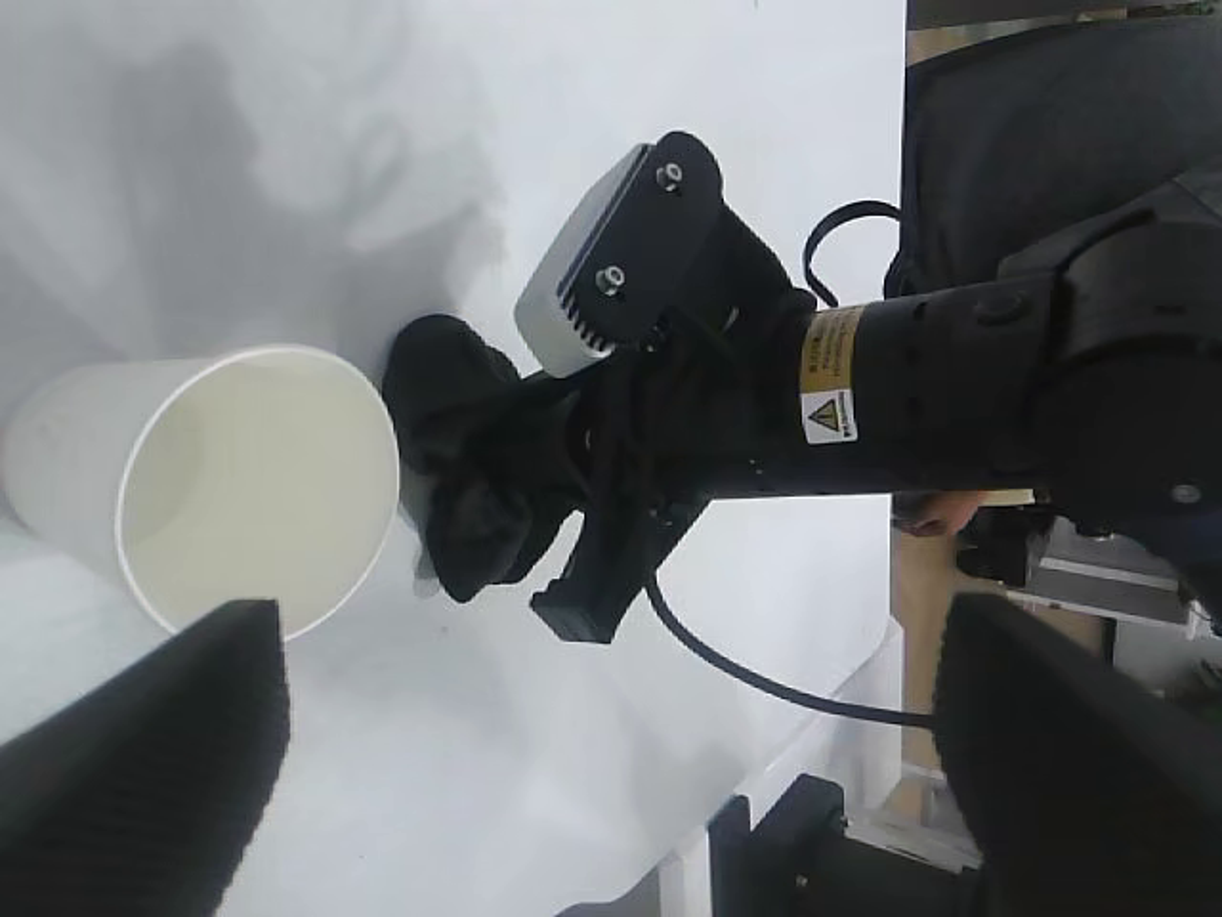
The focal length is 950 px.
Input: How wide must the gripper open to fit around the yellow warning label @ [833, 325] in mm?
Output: 13 mm
